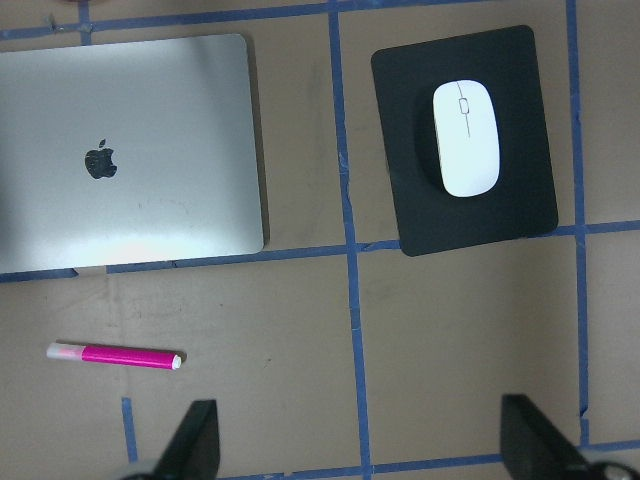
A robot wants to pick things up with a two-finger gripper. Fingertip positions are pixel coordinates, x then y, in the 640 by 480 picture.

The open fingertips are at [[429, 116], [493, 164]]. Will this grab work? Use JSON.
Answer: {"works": false, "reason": "too_narrow"}

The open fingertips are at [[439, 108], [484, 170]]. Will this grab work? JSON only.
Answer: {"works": false, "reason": "too_narrow"}

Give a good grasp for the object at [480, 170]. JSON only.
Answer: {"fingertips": [[422, 146], [501, 134]]}

